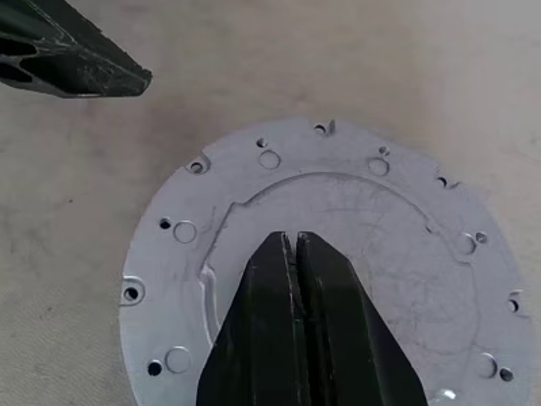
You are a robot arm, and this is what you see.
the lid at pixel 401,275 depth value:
11.2 cm
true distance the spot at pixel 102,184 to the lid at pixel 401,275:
8.7 cm
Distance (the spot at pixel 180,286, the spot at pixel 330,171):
4.2 cm
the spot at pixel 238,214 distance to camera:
11.4 cm
